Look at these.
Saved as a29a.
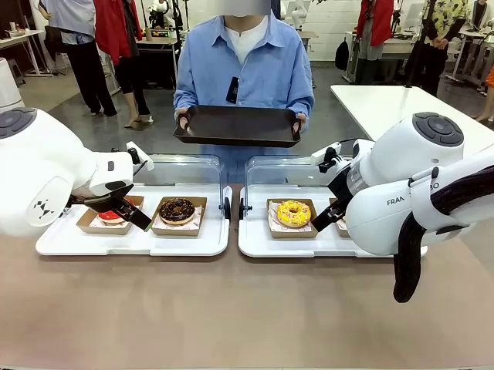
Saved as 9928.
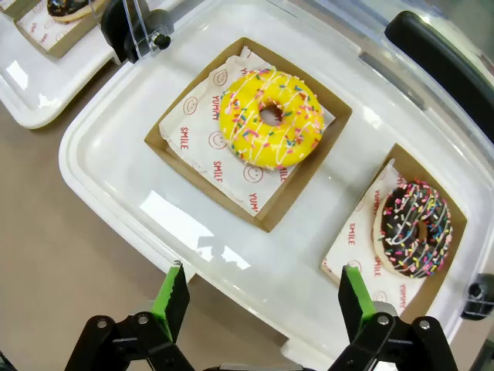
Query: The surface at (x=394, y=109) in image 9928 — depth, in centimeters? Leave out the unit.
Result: 28.5
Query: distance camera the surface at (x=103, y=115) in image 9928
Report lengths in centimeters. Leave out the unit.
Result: 23.6
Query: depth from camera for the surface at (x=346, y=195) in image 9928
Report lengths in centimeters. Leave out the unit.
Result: 26.2
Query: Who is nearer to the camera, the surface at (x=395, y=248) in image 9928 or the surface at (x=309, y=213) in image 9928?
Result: surface at (x=395, y=248) in image 9928
